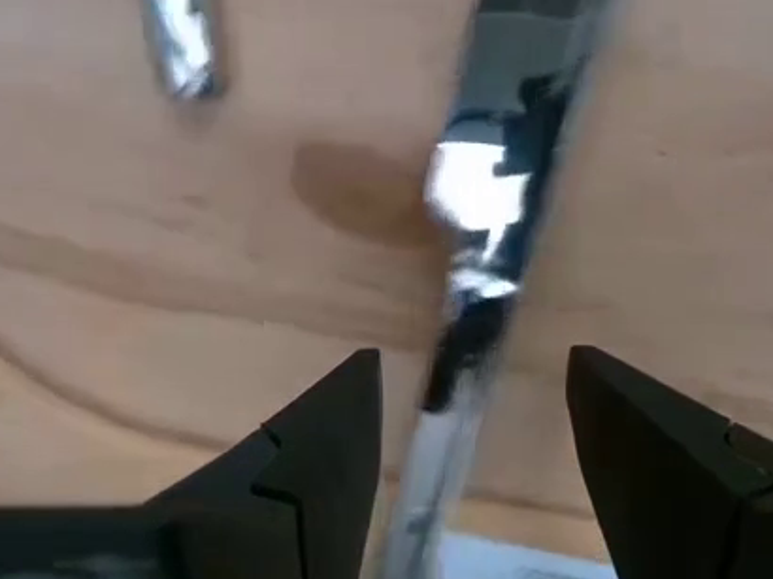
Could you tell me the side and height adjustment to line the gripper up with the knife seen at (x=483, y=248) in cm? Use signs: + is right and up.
[-0.1, 2.2]
